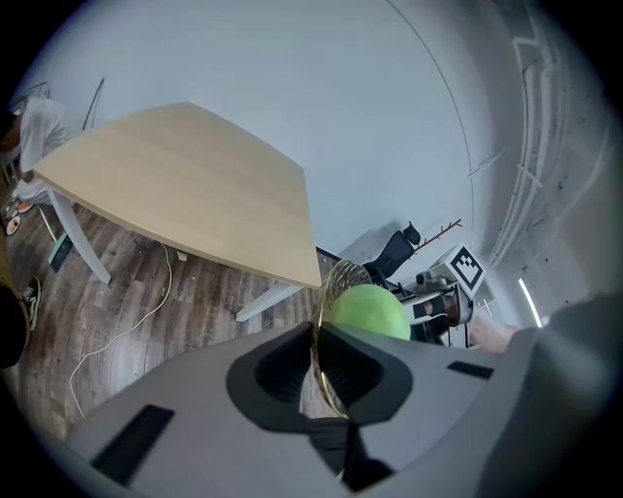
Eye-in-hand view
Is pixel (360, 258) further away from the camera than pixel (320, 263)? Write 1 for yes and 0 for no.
1

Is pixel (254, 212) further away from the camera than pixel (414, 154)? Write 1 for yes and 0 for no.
0

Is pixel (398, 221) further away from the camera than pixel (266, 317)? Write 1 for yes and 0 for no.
1

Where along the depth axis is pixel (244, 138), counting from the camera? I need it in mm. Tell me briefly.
In camera coordinates, pixel (244, 138) has a depth of 703 mm.

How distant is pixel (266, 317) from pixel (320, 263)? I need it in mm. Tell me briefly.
The straight-line distance between pixel (320, 263) and pixel (266, 317) is 1021 mm.

